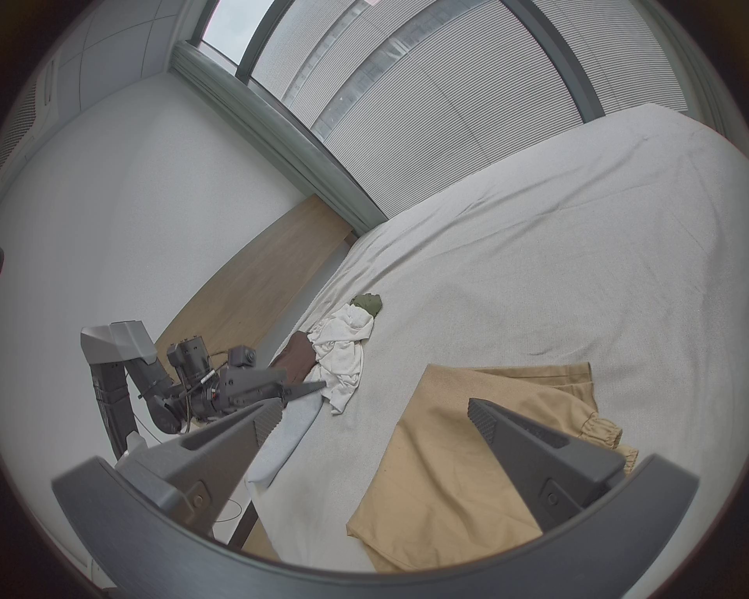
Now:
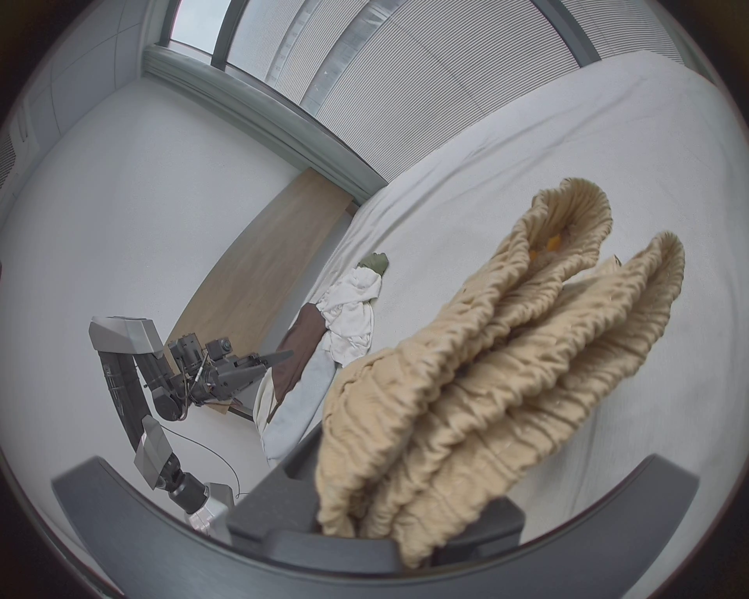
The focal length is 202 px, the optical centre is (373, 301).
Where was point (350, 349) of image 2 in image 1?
[338, 386]
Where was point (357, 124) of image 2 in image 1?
[365, 159]
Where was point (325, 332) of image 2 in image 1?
[315, 365]
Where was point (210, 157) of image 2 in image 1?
[220, 169]
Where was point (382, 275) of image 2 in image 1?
[374, 317]
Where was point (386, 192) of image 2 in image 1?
[385, 228]
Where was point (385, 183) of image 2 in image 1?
[385, 218]
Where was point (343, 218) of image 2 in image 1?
[341, 248]
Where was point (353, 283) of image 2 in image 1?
[346, 321]
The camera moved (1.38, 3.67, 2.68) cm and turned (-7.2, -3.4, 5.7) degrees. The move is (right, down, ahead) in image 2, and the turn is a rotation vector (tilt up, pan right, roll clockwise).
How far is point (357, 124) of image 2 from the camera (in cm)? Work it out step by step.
Match in image 1: (365, 159)
Lens distortion: too large to triangulate
Estimated depth ≈ 99.5 cm
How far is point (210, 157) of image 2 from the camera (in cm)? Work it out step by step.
Match in image 1: (220, 169)
Lens distortion: too large to triangulate
Estimated depth ≈ 87.3 cm
